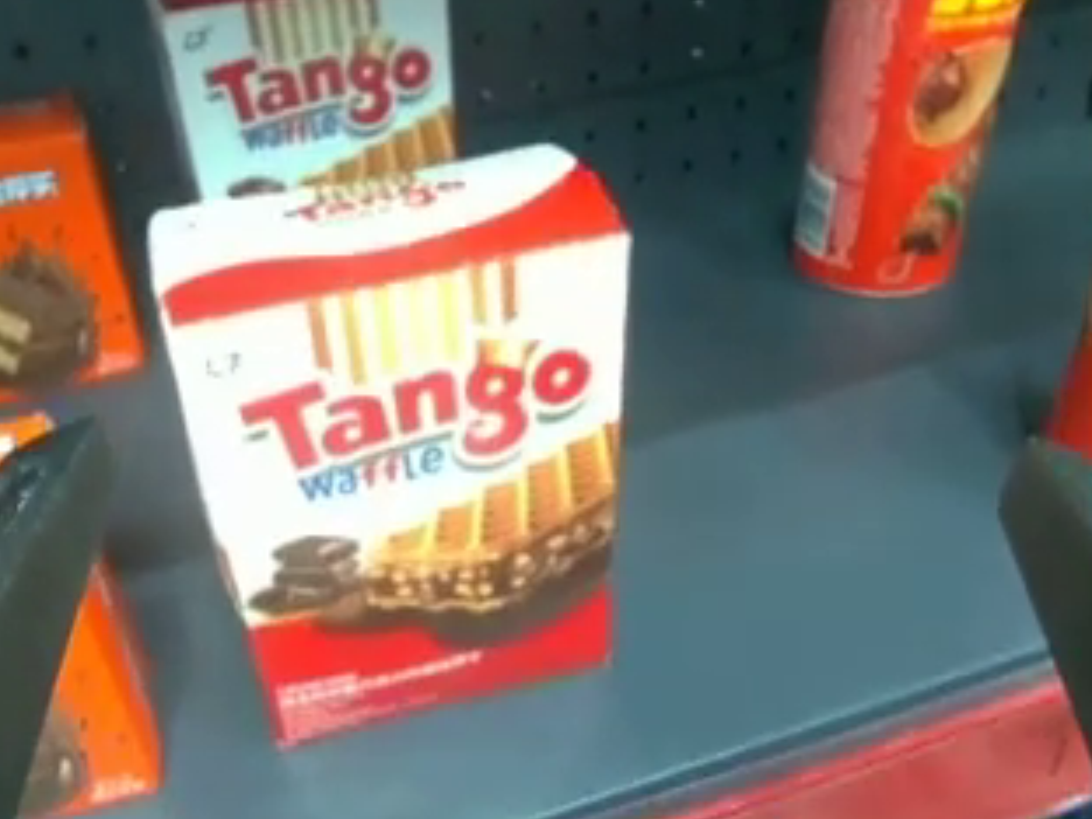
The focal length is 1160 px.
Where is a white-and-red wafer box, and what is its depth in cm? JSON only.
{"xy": [390, 309], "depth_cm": 23.5}
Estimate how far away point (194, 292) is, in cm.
23.0
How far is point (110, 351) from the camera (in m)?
0.456
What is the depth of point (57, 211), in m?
0.411
